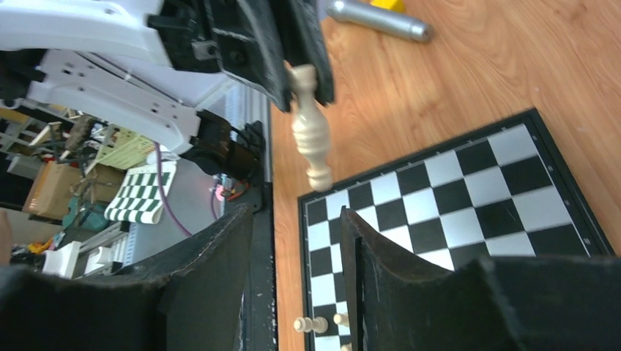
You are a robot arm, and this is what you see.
> From the tips of the fingers, how far forward along the approach axis is the pale pawn at [311, 128]?
1.8 centimetres
> Sideways move to line up with the board at [480, 197], please.
Right: 18.5 centimetres
> How far forward along the approach axis does the board at [480, 197] sit relative to the gripper's fingertips?
10.8 centimetres
> How far sideways must you move the gripper to be aligned with the pale pawn at [311, 128]?
Right: 0.8 centimetres
